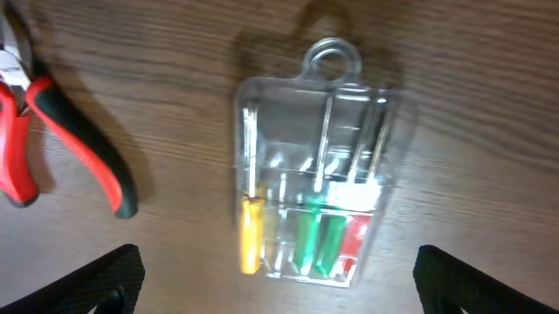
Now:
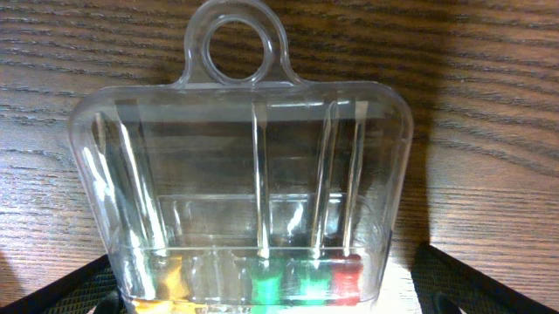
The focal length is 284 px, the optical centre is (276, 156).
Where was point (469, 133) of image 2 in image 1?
[455, 125]
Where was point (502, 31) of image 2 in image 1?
[483, 68]
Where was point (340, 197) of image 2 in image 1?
[369, 154]
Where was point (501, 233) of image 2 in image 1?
[467, 191]
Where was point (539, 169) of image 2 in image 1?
[496, 153]
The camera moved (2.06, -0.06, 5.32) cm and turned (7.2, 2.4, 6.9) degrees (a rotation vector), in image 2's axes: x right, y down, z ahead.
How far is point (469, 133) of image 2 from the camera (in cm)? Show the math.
In image 1: (455, 125)
Lens distortion: small
Corrected for the turn = (455, 125) rotated by (-7.2, -2.4, -6.9) degrees = (434, 141)
Disparity in x = 434 - 469 = -35 px
Pixels from centre = 434 - 276 = 158 px
Depth = (focal length × move right - pixels from centre × move ahead) / disparity = (284 × 2.06 - 158 × 5.32) / (-35) = (585.04 - 840.56) / (-35) = -255.52 / (-35) = 7.3 cm
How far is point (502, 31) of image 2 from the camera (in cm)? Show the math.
In image 1: (483, 68)
Lens distortion: small
Corrected for the turn = (483, 68) rotated by (-7.2, -2.4, -6.9) degrees = (450, 86)
Disparity in y = 86 - 31 = 55 px
Pixels from centre = 86 - 156 = -70 px
Depth = (focal length × move down - pixels from centre × move ahead) / disparity = (284 × (-0.06) - (-70) × 5.32) / 55 = (-17.04 - (-372.4)) / 55 = 355.36 / 55 = 6.5 cm
